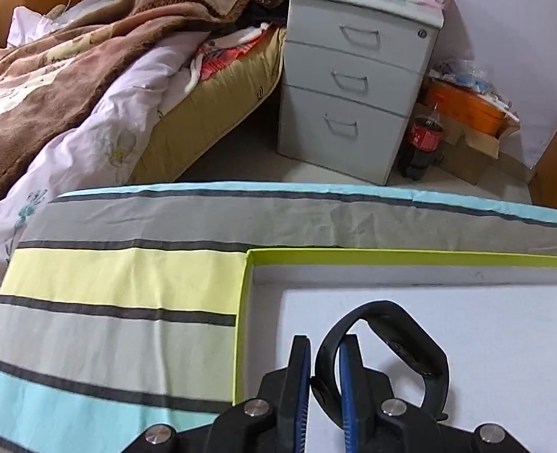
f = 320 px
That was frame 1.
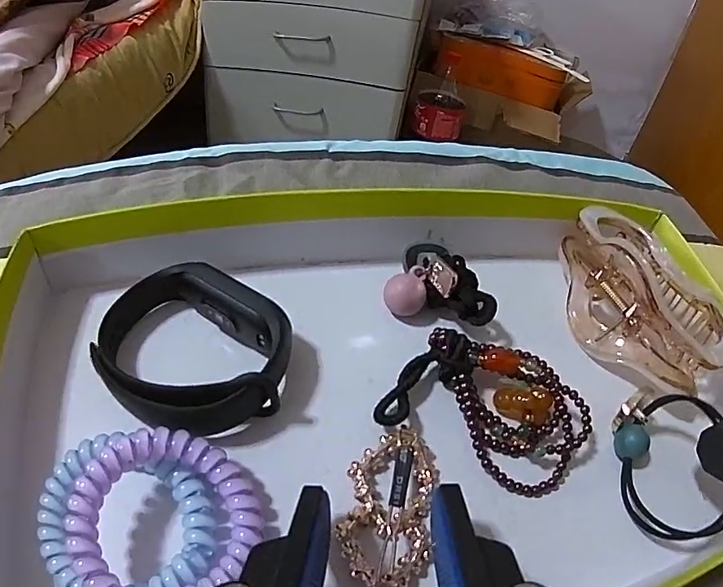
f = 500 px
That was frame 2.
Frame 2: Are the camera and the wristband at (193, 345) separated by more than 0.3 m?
no
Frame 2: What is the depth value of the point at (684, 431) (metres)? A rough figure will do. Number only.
0.17
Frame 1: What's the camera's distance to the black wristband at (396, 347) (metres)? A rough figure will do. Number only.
0.12
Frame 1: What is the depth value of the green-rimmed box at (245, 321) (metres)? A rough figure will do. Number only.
0.16
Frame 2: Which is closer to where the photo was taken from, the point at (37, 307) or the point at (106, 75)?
point at (37, 307)
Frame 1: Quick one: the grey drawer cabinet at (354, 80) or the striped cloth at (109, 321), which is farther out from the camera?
grey drawer cabinet
